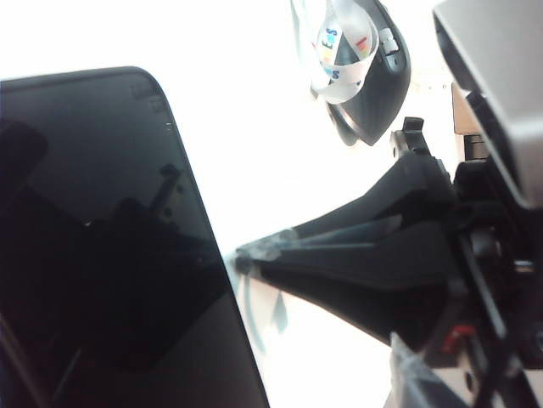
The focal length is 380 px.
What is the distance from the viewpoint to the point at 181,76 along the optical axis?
0.467 feet

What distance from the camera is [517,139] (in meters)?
0.078

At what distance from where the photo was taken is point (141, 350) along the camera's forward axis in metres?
0.109

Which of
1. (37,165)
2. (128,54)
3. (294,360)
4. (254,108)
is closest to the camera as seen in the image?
(37,165)

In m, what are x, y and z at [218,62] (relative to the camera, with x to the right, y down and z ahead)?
(-0.025, -0.060, 0.162)

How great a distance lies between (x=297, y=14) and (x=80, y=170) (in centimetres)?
17.7

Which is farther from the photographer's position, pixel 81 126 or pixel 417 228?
pixel 417 228

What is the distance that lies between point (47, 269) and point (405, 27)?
50.5 cm

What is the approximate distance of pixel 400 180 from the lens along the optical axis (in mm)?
155

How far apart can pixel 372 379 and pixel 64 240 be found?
0.300 meters

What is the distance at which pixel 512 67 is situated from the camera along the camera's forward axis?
8.6cm

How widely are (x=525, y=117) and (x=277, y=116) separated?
0.139 metres

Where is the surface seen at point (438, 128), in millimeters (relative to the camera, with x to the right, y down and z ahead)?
(299, -143, 726)

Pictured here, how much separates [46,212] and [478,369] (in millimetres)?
138

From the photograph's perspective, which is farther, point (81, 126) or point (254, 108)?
point (254, 108)

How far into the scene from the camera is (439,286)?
125 millimetres

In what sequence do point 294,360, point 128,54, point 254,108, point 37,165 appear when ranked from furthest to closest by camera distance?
point 294,360, point 254,108, point 128,54, point 37,165

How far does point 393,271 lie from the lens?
0.131m

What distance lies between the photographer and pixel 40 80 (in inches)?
3.79

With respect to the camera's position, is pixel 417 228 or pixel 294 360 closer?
pixel 417 228

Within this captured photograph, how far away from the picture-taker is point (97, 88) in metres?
0.109

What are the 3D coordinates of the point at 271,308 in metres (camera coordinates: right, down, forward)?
(-0.004, 0.052, 0.191)

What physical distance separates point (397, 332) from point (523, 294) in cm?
4.7
